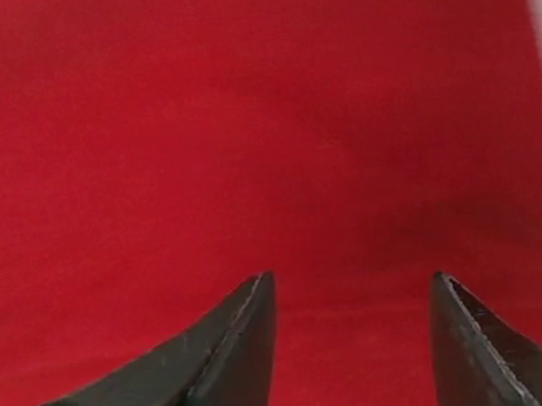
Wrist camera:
Q1. Which one is less deep in the scene, the spot at pixel column 203, row 345 or the spot at pixel column 418, row 53? Answer in a sentence.
A1. The spot at pixel column 203, row 345 and the spot at pixel column 418, row 53 differ in depth, and the closer of them is the spot at pixel column 203, row 345.

Q2. What's the distance to the spot at pixel column 153, row 269 from the camera position? Answer in a sentence.
A2. Relative to the camera, the spot at pixel column 153, row 269 sits at a depth of 8.2 in.

Q3. Less than 9 in from the camera: is that where the spot at pixel column 173, row 126 is?
A3. Yes.

Q4. How much distance separates the camera from the spot at pixel column 393, row 14? Answer in a sentence.
A4. Judging by eye, the spot at pixel column 393, row 14 is 6.2 in from the camera.

Q5. what is distance between the spot at pixel column 393, row 14 and the spot at pixel column 173, row 126
Answer in a sentence.
A5. The actual distance between the spot at pixel column 393, row 14 and the spot at pixel column 173, row 126 is close to 2.7 in.

